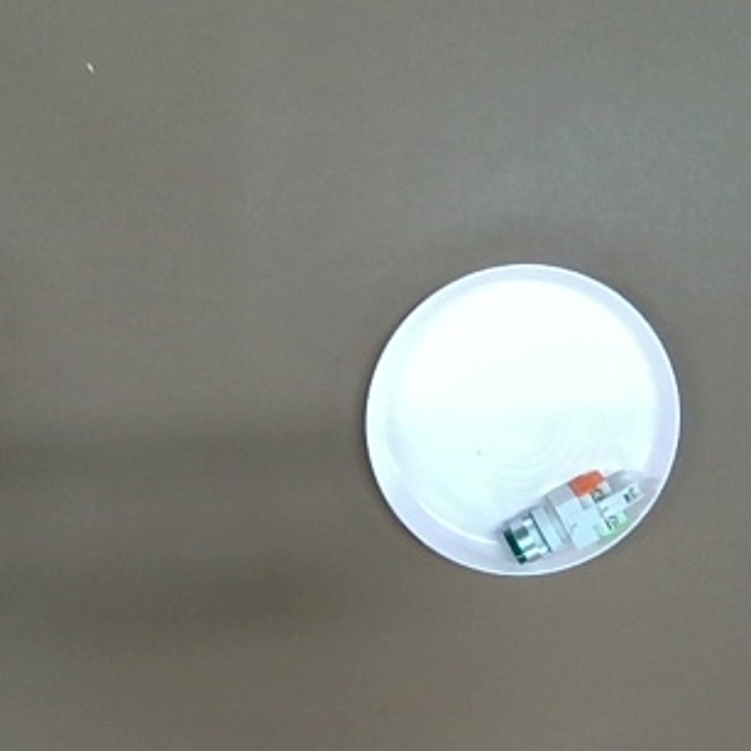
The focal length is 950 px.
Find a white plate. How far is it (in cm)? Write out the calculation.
Position in the image: (524, 380)
Endpoints: (368, 419), (678, 419)
Apparent size = 678 − 368 = 310 px
Actual size ≈ 18.3 cm
Depth = focal length × actual size / apparent size = 950 × 18.3 / 310 = 56.1 cm
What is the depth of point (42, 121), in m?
0.542
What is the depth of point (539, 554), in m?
0.558
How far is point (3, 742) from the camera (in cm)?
61.5
